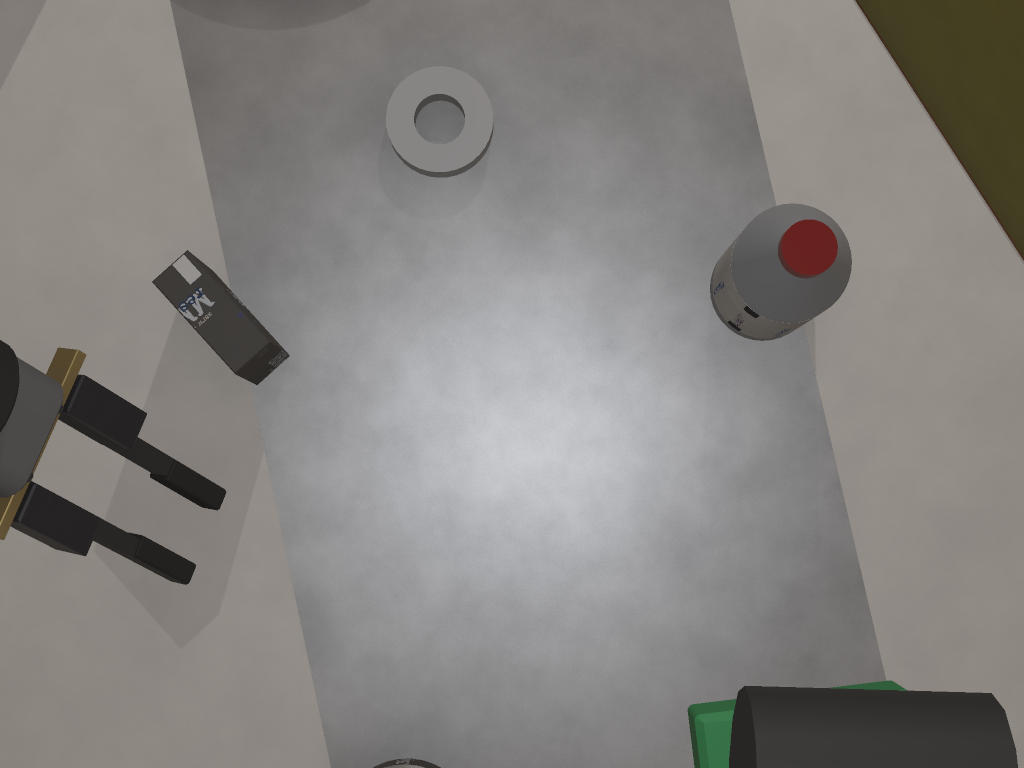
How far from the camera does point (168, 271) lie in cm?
104.9

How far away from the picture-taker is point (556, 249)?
1.145 meters

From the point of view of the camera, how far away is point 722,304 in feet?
3.621

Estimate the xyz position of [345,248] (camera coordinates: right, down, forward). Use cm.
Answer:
(-10.5, -8.6, 114.5)

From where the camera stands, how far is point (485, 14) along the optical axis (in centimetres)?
115.5

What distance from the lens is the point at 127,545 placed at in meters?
0.878

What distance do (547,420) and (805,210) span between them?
22.5 cm

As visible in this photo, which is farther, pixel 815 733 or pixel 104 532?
pixel 104 532

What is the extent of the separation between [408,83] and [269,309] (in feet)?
0.546

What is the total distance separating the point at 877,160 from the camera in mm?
1150

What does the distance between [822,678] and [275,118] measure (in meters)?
0.492

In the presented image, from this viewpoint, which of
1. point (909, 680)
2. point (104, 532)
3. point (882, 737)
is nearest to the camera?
point (882, 737)

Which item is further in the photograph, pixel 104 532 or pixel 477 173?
pixel 477 173

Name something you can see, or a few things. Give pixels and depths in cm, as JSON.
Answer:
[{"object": "box", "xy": [220, 318], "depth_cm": 104.8}]

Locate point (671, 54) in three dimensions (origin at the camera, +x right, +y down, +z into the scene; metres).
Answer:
(0.101, -0.210, 1.154)

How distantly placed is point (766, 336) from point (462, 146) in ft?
0.729

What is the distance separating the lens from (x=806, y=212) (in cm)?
100.8

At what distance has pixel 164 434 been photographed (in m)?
1.137
